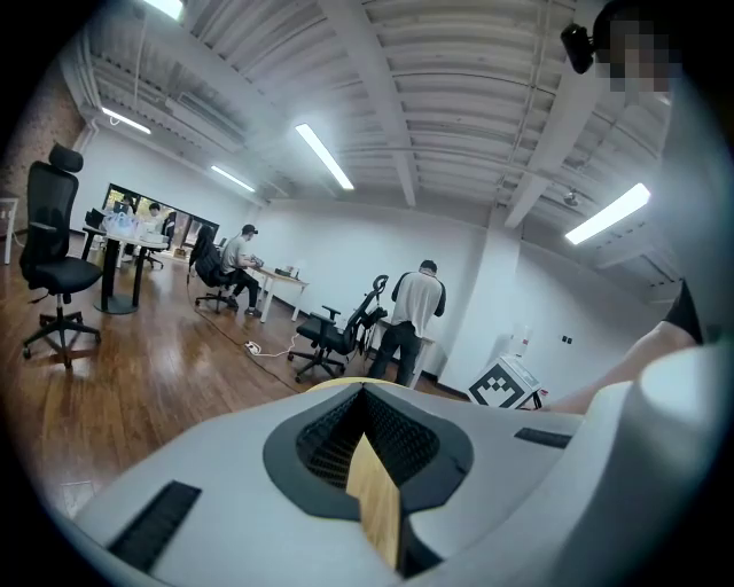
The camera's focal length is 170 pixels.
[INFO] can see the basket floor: no
